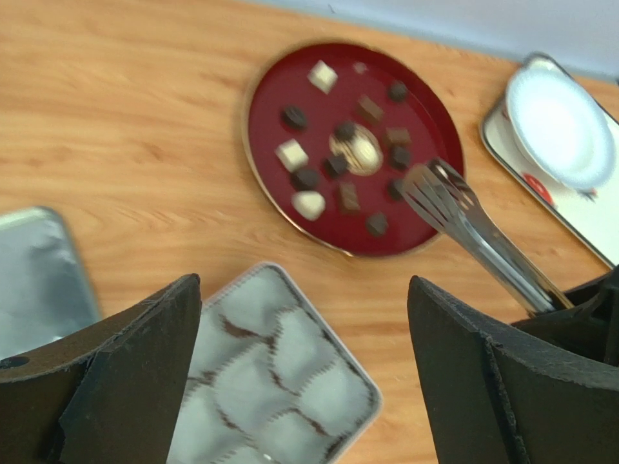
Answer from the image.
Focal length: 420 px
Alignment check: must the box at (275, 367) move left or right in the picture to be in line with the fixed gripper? Right.
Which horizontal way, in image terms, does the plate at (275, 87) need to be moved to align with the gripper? Right.
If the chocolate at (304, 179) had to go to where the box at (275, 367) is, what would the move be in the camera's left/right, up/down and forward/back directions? Left: 27 millimetres, down: 190 millimetres, back: 89 millimetres.
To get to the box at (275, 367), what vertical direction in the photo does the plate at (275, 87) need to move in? Down.
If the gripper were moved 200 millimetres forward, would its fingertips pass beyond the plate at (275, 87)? No.
